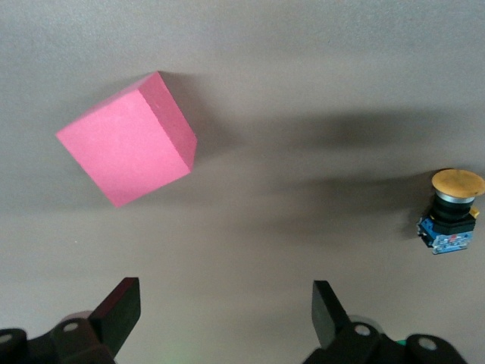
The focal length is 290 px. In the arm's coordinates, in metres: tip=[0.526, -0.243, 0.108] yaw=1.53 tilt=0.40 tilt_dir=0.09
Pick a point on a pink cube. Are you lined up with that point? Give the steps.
Pink cube: at (133, 142)
Spot straight below the gripper: (225, 195)
Offset right in the image ≈ -0.051 m
Offset up in the image ≈ 0.073 m
Image right, in the arm's axes = (cos(yaw), sin(yaw)) = (cos(1.53), sin(1.53)) = (0.041, 0.999)
Image up, in the arm's axes = (-sin(yaw), cos(yaw)) = (-0.999, 0.041)
Move = offset right × image right + offset up × image up = -0.051 × (0.041, 0.999) + 0.073 × (-0.999, 0.041) = (-0.075, -0.048) m
Target = tip + move = (0.526, -0.243) + (-0.075, -0.048) = (0.451, -0.291) m
Length of the move = √((-0.075)² + (-0.048)²) = 0.089 m
Lined up (within 0.02 m)? 0.089 ≥ 0.02, so no
